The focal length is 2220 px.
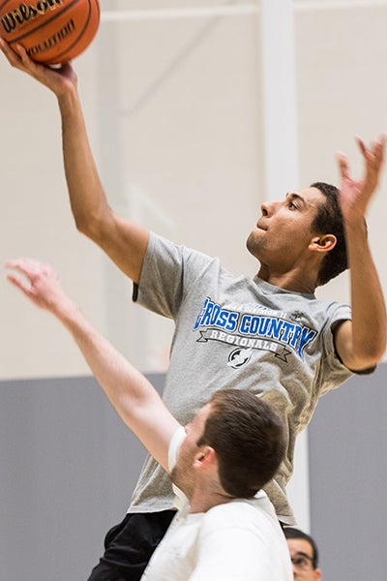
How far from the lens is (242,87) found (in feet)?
37.6

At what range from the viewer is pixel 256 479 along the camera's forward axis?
4.66 metres

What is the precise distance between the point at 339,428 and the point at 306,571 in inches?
96.4

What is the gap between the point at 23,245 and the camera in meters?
11.3

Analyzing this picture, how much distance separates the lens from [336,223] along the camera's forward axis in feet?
21.4

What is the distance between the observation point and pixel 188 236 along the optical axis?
11250 millimetres

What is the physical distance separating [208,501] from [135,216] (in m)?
6.55

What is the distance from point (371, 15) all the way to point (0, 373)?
267cm

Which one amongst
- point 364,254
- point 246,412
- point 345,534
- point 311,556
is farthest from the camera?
point 345,534

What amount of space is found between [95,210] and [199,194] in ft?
16.9

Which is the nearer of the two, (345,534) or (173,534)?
(173,534)

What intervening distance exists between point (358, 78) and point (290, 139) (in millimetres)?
514

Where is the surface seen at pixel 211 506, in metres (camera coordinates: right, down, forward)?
(0.04, 0.46, 4.70)

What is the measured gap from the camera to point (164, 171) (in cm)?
1138

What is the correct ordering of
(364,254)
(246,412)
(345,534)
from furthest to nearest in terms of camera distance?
1. (345,534)
2. (364,254)
3. (246,412)

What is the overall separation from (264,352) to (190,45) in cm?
586

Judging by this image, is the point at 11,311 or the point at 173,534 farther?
the point at 11,311

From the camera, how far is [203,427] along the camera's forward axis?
483cm

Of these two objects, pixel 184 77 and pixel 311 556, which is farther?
pixel 184 77

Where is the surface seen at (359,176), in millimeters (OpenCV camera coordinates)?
(840, -575, 11234)

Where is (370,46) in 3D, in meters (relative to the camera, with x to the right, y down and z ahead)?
(0.92, -1.26, 11.52)

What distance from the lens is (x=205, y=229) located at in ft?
37.0

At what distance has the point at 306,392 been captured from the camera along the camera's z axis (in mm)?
5992
